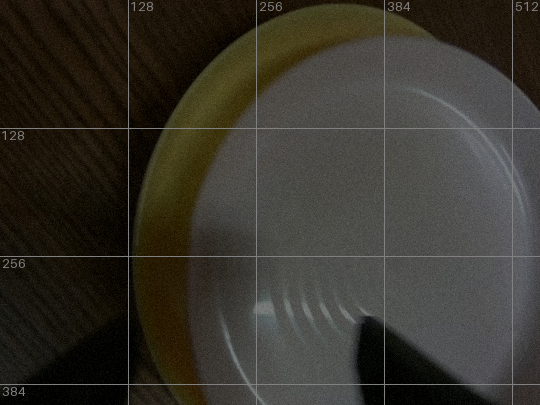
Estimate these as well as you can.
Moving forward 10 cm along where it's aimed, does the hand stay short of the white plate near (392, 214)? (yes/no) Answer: no
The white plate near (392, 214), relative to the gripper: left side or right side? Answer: Confirmed: right.
